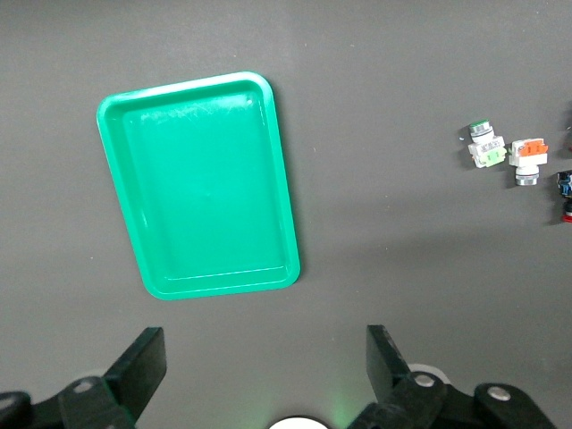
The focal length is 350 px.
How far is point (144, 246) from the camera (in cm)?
56.5
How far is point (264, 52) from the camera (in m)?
0.492
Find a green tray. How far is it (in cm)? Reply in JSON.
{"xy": [193, 151], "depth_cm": 53.9}
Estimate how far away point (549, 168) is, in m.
0.508
